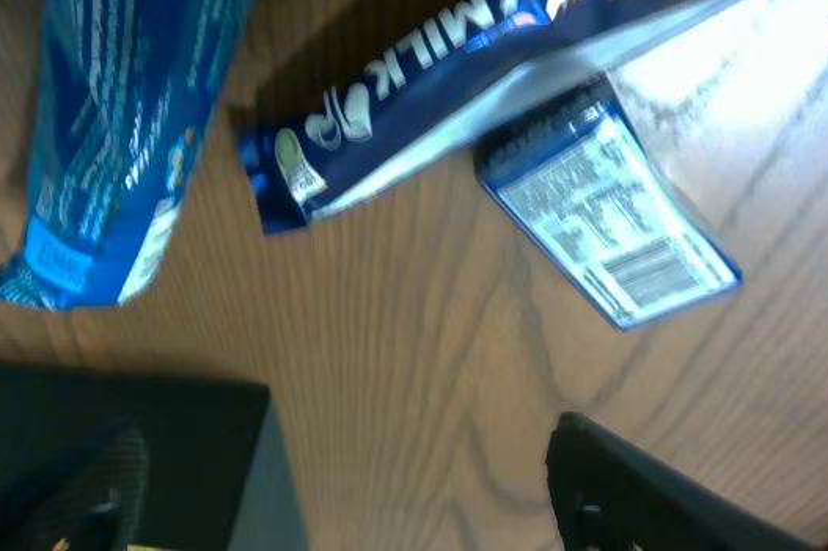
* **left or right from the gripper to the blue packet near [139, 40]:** Left.
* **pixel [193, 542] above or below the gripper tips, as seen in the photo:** Below.
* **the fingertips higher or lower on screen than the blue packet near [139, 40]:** Lower.
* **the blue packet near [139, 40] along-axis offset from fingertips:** 4.8 cm.
